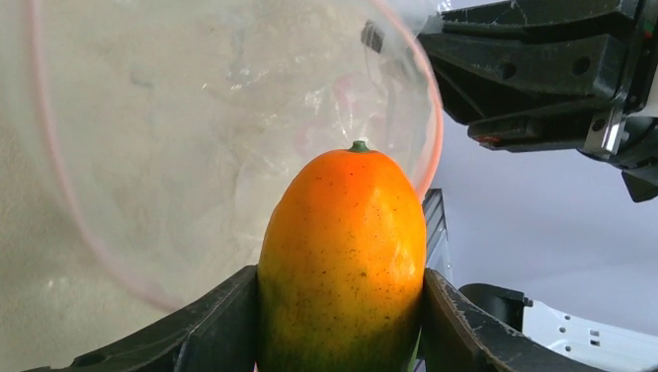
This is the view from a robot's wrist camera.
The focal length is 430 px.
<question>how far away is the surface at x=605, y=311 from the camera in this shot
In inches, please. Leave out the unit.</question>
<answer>25.7</answer>
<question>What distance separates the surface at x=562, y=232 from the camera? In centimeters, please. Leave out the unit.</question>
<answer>64.1</answer>
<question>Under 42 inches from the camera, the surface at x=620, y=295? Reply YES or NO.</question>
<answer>YES</answer>
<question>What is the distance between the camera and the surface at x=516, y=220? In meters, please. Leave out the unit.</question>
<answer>0.671</answer>
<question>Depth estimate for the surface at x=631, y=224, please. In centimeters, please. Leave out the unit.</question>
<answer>58.8</answer>
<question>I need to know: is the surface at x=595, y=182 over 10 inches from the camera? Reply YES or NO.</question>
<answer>YES</answer>
